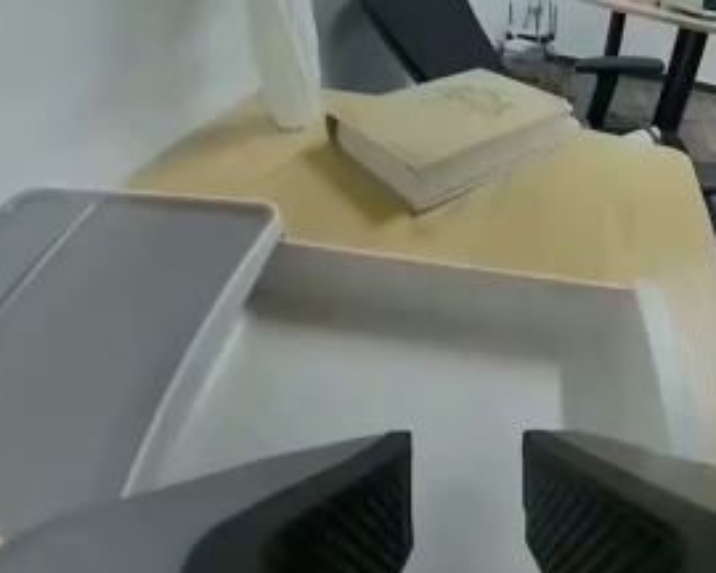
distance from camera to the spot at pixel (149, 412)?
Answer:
15.9 cm
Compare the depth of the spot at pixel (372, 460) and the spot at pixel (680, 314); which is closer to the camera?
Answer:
the spot at pixel (372, 460)
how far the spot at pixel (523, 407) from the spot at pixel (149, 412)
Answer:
18.0 cm
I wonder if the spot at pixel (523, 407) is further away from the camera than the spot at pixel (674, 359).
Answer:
yes
